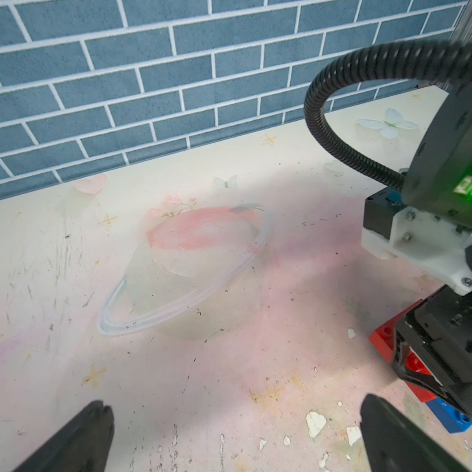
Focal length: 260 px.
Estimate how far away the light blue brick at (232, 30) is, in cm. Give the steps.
Real span ~ 19.9 cm
Opposite edges: (175, 40), (295, 20)
Apparent span = sqrt((295 - 175)**2 + (40 - 20)**2) = 122 px
Distance from the camera = focal length * real span / apparent span = 260 * 19.9 / 122 = 42.4 cm
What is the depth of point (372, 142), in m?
0.493
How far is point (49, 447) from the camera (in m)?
0.071
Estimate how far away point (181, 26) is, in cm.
38.4
